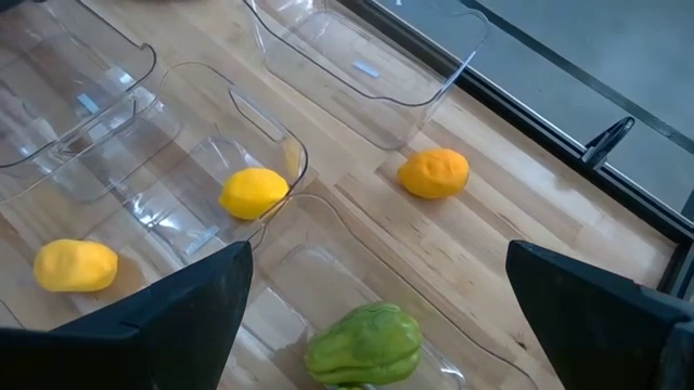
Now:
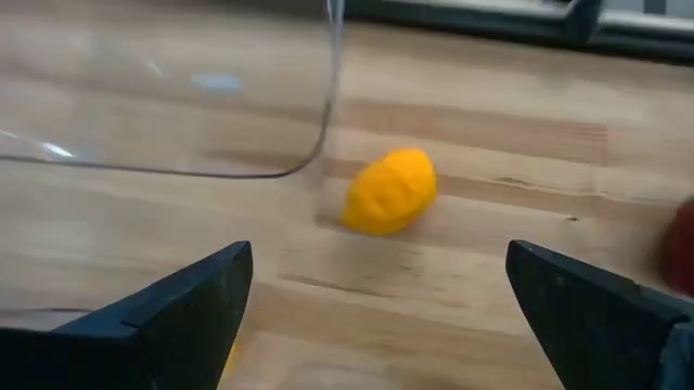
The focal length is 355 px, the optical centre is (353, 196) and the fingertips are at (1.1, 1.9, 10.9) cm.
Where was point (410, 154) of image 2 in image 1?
[458, 156]
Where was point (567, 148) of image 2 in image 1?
[552, 224]
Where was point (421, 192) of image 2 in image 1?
[455, 176]
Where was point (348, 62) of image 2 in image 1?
[444, 101]
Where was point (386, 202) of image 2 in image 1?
[433, 169]
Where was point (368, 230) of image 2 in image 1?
[409, 184]
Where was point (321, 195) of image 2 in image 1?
[389, 156]
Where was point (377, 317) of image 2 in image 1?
[379, 245]
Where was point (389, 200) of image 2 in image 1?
[436, 169]
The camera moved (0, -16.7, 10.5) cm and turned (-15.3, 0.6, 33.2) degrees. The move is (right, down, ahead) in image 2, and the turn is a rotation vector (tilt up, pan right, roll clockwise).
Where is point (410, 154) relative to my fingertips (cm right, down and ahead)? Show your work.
Same point in image 1: (458, 156)
Lens distortion: small
Without the rotation = (458, 156) rotated by (15.3, -0.6, -33.2) degrees = (393, 4)
Shift in y = 4 - 154 = -150 px
Pixels from centre = 4 - 196 = -192 px
Depth = (focal length * move down - pixels from centre * move ahead) / shift = (355 * (-16.7) - (-192) * 10.5) / (-150) = (-5928.5 - (-2016)) / (-150) = -3912.5 / (-150) = 26.1 cm
Right of the camera = (x - centre x) * depth / focal length = (410 - 353) * 26.1 / 355 = 4.2 cm
Down from the camera = (y - centre y) * depth / focal length = (154 - 196) * 26.1 / 355 = -3.1 cm
From the fingertips = (right, down, depth) - fingertips = (4.2, -3.1, 26.1) - (1.1, 1.9, 10.9) = (3.1, -5.0, 15.2) cm
Between the fingers? no
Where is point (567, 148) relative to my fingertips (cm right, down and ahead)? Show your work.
Same point in image 1: (552, 224)
Lens distortion: small
Without the rotation = (552, 224) rotated by (15.3, -0.6, -33.2) degrees = (513, 14)
Shift in y = 14 - 148 = -134 px
Pixels from centre = 14 - 196 = -182 px
Depth = (focal length * move down - pixels from centre * move ahead) / shift = (355 * (-16.7) - (-182) * 10.5) / (-134) = (-5928.5 - (-1911)) / (-134) = -4017.5 / (-134) = 30.0 cm
Right of the camera: about 18.3 cm
Down from the camera: about -4.1 cm
From the fingertips = (right, down, depth) - fingertips = (18.3, -4.1, 30.0) - (1.1, 1.9, 10.9) = (17.2, -6.0, 19.1) cm
Between the fingers? no
